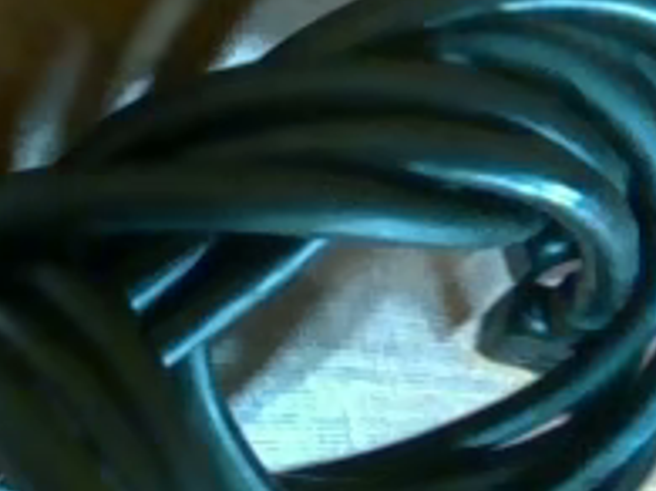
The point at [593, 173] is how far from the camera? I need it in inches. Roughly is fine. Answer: 4
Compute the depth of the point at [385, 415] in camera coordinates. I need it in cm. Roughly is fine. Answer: 18
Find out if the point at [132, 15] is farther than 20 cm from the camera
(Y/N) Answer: N.
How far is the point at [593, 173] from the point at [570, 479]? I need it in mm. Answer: 47
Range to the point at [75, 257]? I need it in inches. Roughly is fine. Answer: 4
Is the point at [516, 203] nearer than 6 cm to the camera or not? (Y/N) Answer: N.
